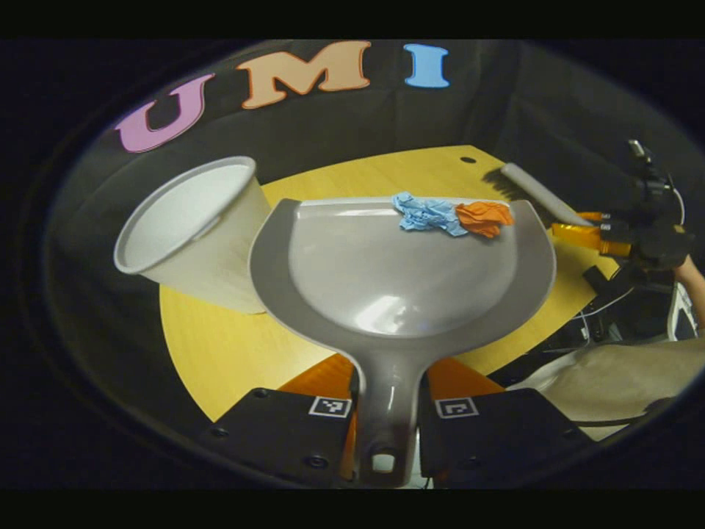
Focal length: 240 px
measured depth of pixel (483, 402) - 0.060 m
estimated depth of pixel (496, 394) - 0.063 m
farther from camera (pixel (424, 435) vs pixel (274, 394)) - Pixel (274, 394)
